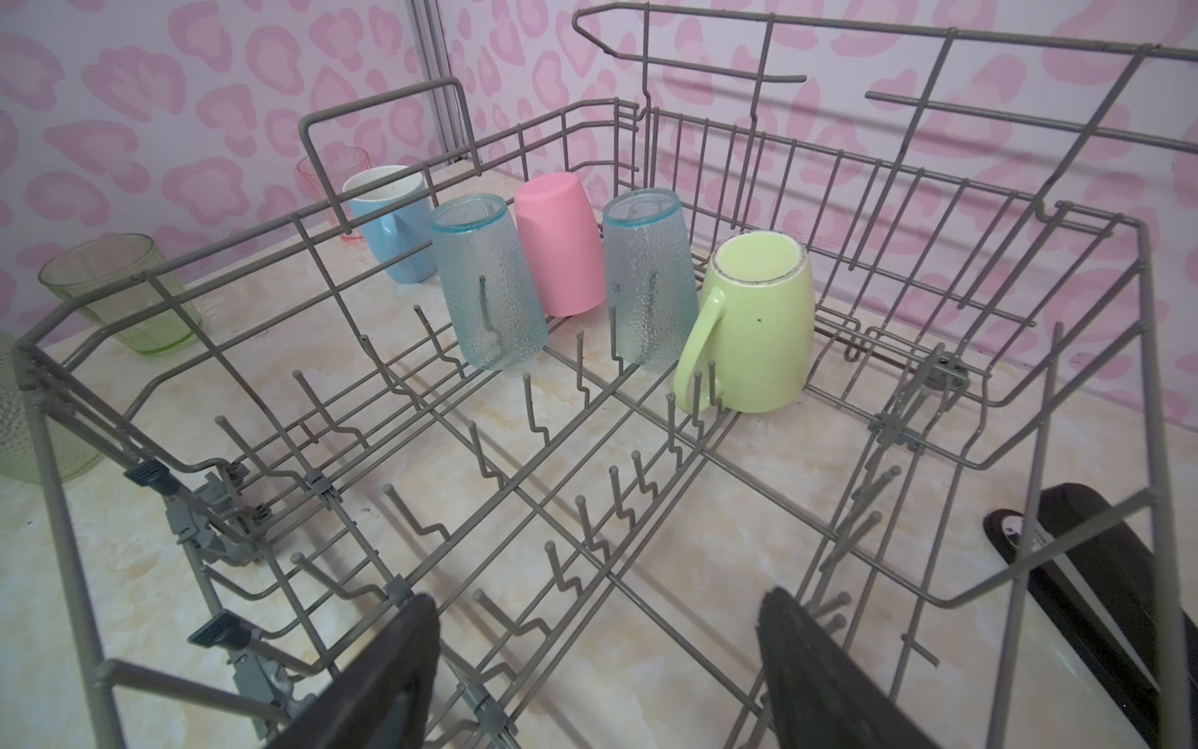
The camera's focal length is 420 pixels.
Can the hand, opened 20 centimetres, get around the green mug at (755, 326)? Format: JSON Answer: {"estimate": true}
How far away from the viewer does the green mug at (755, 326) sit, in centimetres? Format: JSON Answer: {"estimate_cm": 27.7}
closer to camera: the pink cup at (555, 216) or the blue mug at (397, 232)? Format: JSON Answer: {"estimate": "pink cup"}
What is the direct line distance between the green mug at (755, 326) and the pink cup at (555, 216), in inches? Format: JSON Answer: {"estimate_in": 7.5}
